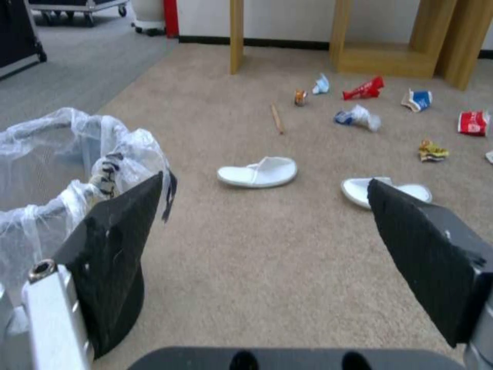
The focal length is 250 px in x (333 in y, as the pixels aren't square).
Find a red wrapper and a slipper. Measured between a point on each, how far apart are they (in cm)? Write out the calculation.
Red wrapper: at (473, 122), depth ≈ 102.9 cm
Slipper: at (275, 171), depth ≈ 79.2 cm
Gap across the image ≈ 85.5 cm
Depth gap = 102.9 − 79.2 = 23.7 cm
Total distance = √(gap across the image² + depth gap²) = √(85.5² + 23.7²) = 88.7 cm
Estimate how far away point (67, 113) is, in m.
0.444
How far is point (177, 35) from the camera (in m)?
2.182
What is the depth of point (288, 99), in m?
1.271
